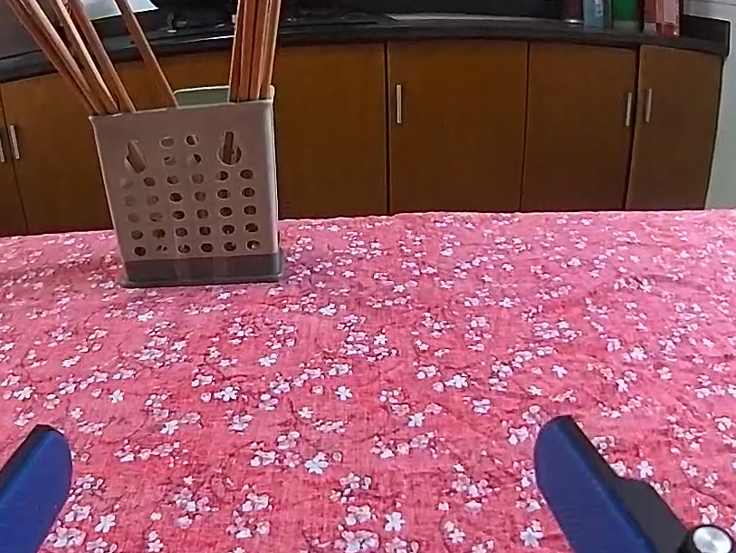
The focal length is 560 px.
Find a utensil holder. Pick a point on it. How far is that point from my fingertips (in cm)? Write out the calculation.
Where the fingertips would meet: pixel (309, 420), depth ≈ 12.9 cm
Utensil holder: pixel (192, 194), depth ≈ 40.6 cm
Forward = object depth − fingertip depth = 40.6 − 12.9 = 27.7 cm
Right of the fingertips ≈ -8.4 cm
Down from the fingertips ≈ -8.9 cm
Total distance = √(forward² + right² + down²) = √(27.7² + (-8.4)² + (-8.9)²) = 30.3 cm
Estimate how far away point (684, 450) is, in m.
0.24
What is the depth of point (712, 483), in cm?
21.2
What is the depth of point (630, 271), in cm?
42.4
